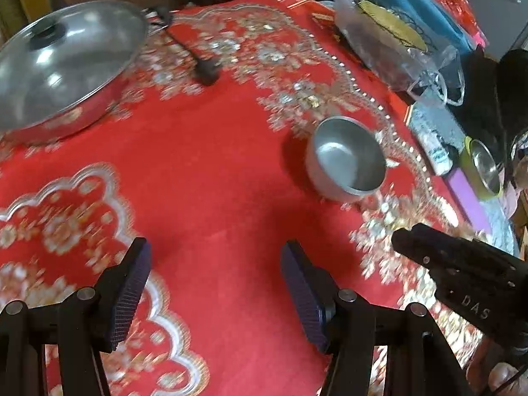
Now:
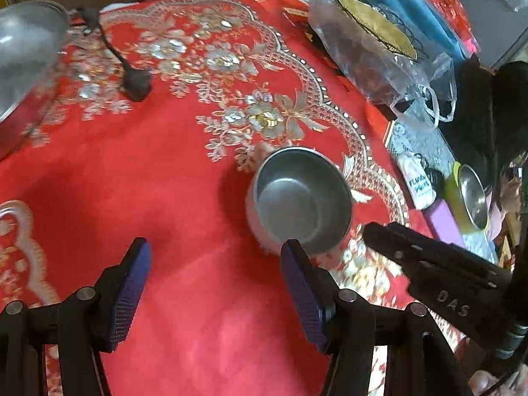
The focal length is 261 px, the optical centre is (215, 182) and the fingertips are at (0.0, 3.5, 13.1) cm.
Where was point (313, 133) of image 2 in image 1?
[348, 113]
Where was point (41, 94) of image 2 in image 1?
[126, 77]
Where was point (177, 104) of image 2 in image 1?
[240, 88]
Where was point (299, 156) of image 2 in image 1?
[344, 122]
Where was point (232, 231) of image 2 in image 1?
[294, 185]
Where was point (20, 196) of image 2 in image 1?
[106, 159]
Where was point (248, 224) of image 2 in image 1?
[306, 179]
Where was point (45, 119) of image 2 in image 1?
[124, 99]
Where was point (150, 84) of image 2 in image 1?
[217, 72]
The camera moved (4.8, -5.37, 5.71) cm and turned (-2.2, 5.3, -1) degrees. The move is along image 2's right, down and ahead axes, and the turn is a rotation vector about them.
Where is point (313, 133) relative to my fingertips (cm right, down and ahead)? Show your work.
Match in image 1: (348, 113)
Lens distortion: too large to triangulate
Estimated depth ~ 30.0 cm
Right of the camera ~ 12.1 cm
Down from the camera ~ -5.9 cm
From the fingertips = (right, down, depth) - fingertips = (12.1, -5.9, 30.0) - (0.0, 3.5, 13.1) = (12.1, -9.4, 16.9) cm
Between the fingers? no
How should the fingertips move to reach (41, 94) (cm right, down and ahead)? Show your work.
Match in image 1: (126, 77)
Lens distortion: too large to triangulate
Estimated depth ~ 21.4 cm
Right of the camera ~ -17.9 cm
Down from the camera ~ -9.0 cm
From the fingertips = (right, down, depth) - fingertips = (-17.9, -9.0, 21.4) - (0.0, 3.5, 13.1) = (-17.9, -12.5, 8.3) cm
Between the fingers? no
